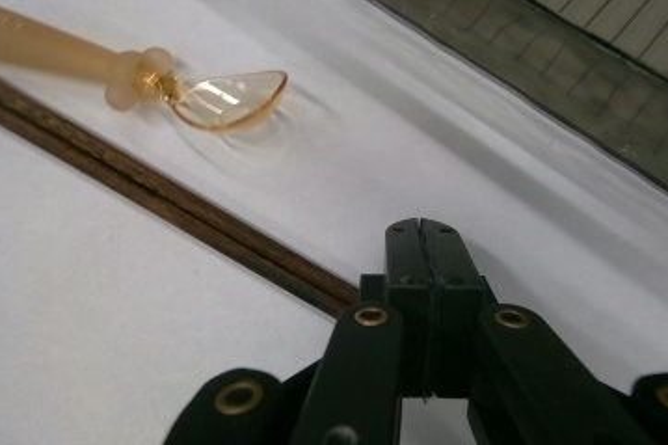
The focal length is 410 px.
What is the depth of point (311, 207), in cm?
12.0
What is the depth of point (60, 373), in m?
0.105
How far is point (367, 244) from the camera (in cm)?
11.5
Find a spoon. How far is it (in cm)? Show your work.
Position in the image: (226, 103)
Edge pixels: (120, 108), (133, 50)
Span in pixels = √((133 − 120)² + (108 − 50)²) = 59 px
Actual span ≈ 1.9 cm
Distance = focal length × actual span / span in pixels = 410 × 1.9 / 59 = 13.2 cm
